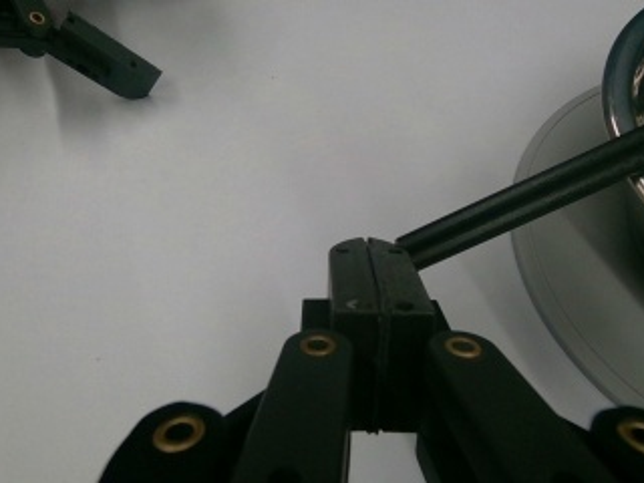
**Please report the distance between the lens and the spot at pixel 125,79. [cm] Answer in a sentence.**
In camera coordinates, the spot at pixel 125,79 has a depth of 19.3 cm.

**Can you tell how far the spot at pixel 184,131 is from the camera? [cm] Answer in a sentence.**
The spot at pixel 184,131 has a depth from the camera of 19.7 cm.

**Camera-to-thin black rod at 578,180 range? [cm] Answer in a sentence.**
The thin black rod at 578,180 is at a depth of 8.8 cm.

